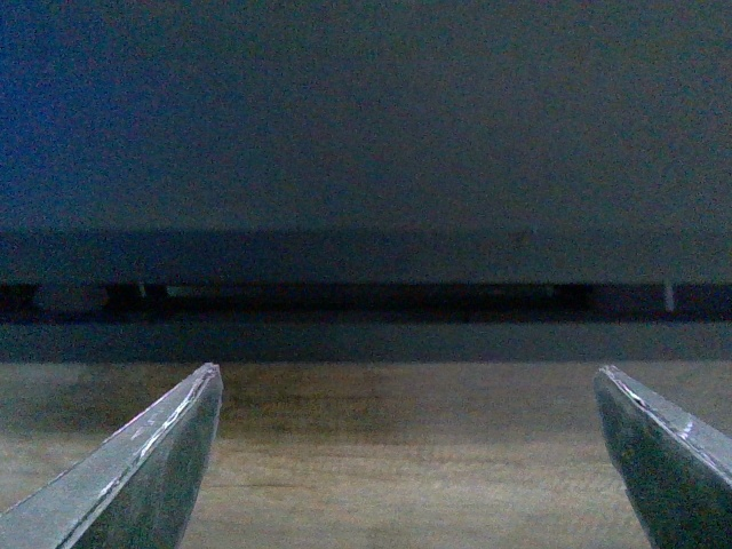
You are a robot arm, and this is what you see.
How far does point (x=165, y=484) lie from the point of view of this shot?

Depth: 78mm.

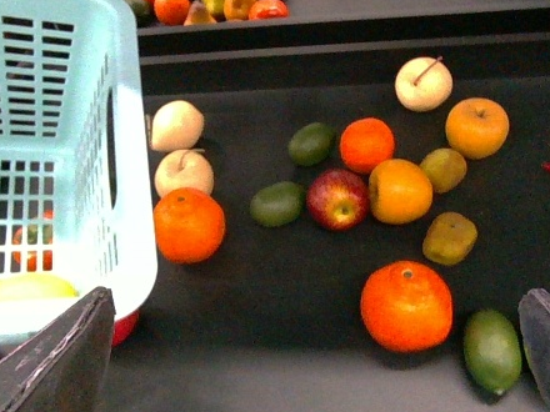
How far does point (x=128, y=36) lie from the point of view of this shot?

Depth: 387mm.

